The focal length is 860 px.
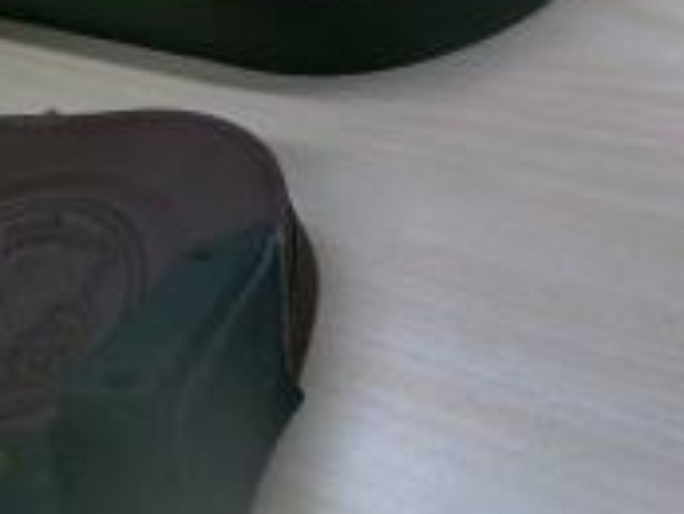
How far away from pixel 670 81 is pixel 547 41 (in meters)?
0.03

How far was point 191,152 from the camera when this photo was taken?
0.610 feet

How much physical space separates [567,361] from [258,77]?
0.12m

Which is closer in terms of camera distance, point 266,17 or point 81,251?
point 81,251

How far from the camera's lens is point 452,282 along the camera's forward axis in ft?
0.59

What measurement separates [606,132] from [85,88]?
0.14 meters

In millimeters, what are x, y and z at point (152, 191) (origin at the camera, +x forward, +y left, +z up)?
(181, 37, 13)

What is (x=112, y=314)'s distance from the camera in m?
0.16

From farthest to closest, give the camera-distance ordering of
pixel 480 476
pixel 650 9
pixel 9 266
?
pixel 650 9 > pixel 9 266 > pixel 480 476

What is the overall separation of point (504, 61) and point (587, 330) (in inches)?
3.20

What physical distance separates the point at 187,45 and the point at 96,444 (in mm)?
186

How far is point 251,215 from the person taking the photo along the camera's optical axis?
0.17m

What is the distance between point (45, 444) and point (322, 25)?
0.527 ft

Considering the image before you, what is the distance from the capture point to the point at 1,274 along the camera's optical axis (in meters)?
0.18

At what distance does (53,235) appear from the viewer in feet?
0.59

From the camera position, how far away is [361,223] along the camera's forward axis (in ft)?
0.65

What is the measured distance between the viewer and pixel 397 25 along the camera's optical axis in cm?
21.2

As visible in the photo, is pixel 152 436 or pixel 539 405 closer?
pixel 152 436

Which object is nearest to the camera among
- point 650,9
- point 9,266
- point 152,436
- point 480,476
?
point 152,436

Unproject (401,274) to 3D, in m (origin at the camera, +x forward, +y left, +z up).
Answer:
(0.186, -0.013, -0.004)

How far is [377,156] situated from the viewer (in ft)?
0.68

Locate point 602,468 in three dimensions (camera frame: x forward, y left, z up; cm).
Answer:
(15.0, -4.7, -3.8)
